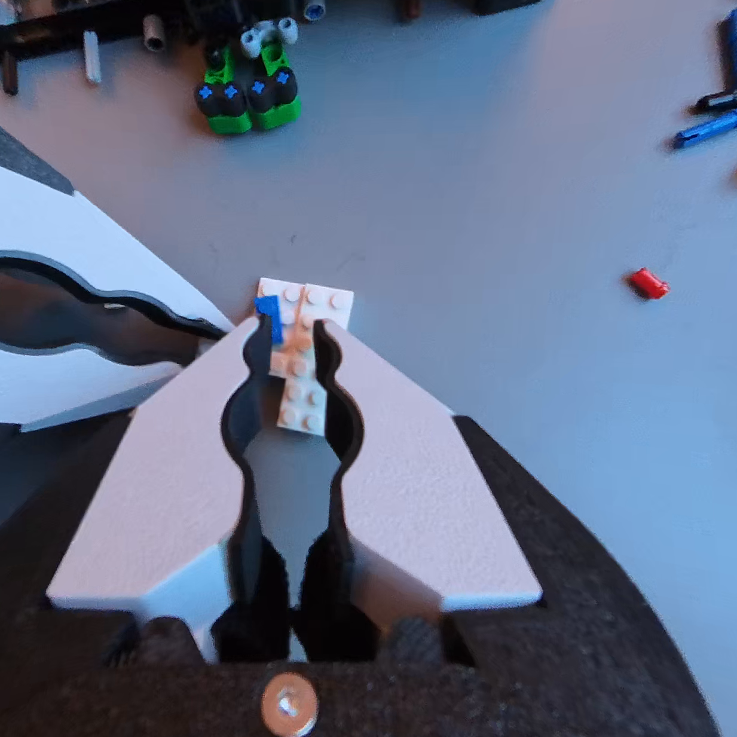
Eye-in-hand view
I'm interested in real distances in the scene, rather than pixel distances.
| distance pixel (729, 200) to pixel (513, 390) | 8.6 cm |
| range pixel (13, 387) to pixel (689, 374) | 19.4 cm |
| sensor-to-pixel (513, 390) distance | 16.5 cm |
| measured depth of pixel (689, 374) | 16.6 cm |
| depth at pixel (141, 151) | 16.4 cm |
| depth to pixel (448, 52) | 16.7 cm |
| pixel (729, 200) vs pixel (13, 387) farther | Pixel (729, 200) |
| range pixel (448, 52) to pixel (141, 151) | 11.1 cm |
